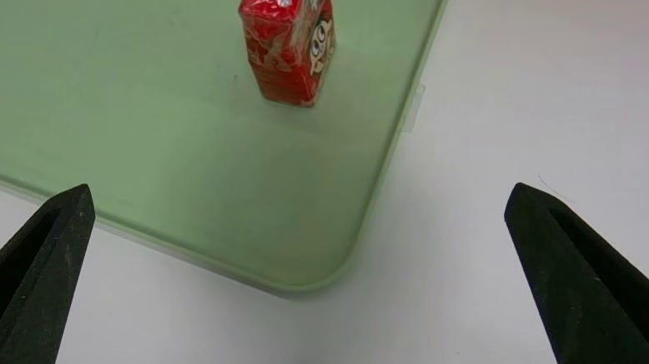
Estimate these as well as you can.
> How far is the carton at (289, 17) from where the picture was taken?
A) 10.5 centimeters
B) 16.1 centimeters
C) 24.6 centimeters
C
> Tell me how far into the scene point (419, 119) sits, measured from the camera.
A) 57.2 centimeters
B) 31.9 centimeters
B
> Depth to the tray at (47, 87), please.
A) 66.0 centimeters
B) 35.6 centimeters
B
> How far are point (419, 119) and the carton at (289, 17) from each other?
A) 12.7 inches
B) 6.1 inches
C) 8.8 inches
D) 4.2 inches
D
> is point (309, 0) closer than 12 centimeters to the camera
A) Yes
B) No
B
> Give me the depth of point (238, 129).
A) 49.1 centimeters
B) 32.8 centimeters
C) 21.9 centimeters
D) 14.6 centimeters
B
